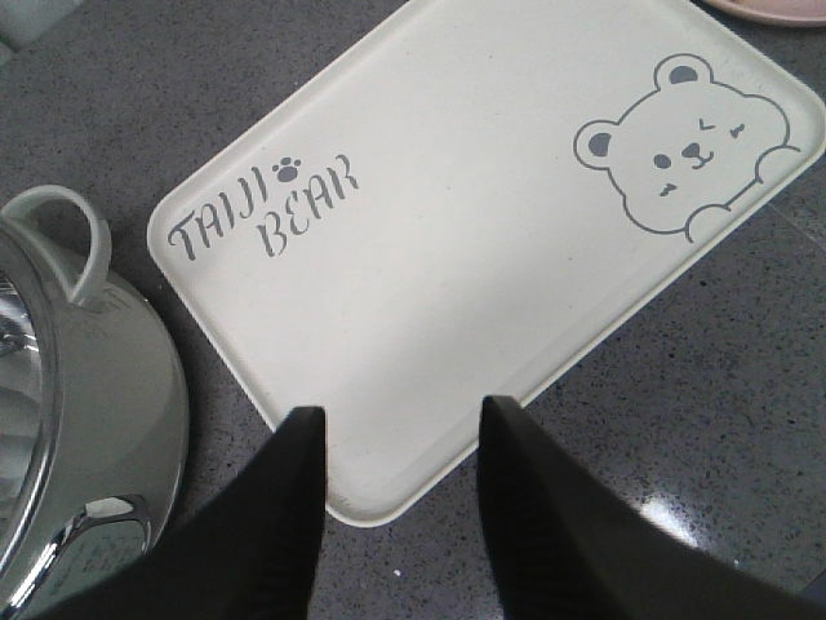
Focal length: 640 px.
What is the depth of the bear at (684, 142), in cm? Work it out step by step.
True size ≈ 10.1 cm
Endpoints: (622, 198), (742, 93)
Size in pixels = √((742 - 622)² + (198 - 93)²) = 159 px
Distance = focal length × true size / size in pixels = 640 × 10.1 / 159 = 40.7 cm
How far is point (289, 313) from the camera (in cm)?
41.3
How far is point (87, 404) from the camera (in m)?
0.296
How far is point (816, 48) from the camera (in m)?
0.404
